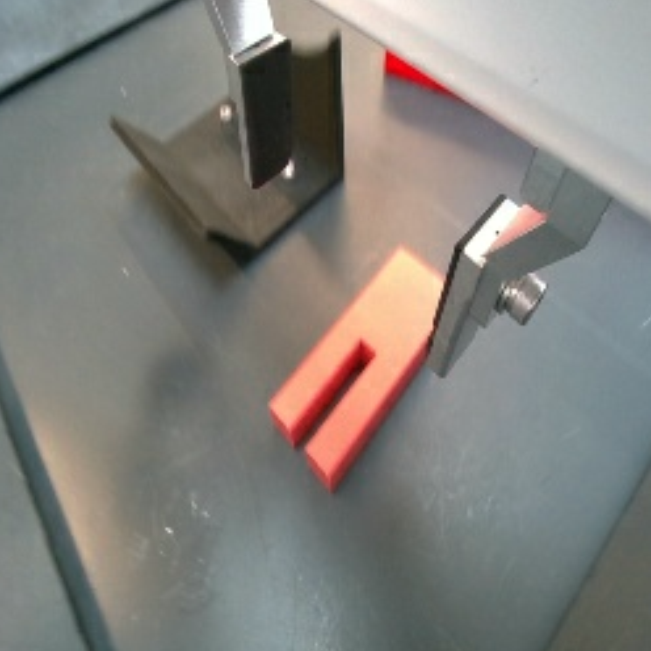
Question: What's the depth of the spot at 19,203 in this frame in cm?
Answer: 30

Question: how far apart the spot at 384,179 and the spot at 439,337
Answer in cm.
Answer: 17

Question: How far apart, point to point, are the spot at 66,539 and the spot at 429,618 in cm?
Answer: 16

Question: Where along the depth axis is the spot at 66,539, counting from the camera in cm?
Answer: 19

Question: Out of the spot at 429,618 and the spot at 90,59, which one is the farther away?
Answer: spot at 90,59

